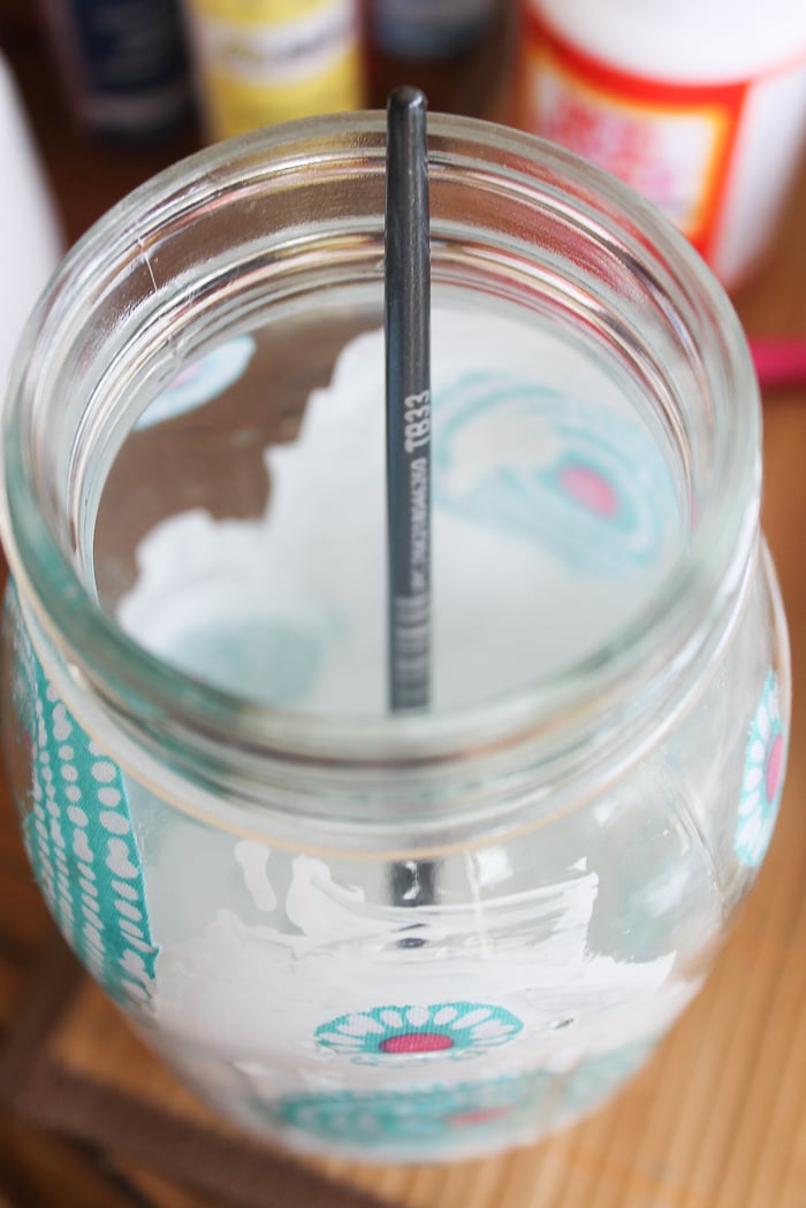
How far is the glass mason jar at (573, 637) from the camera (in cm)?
26.7
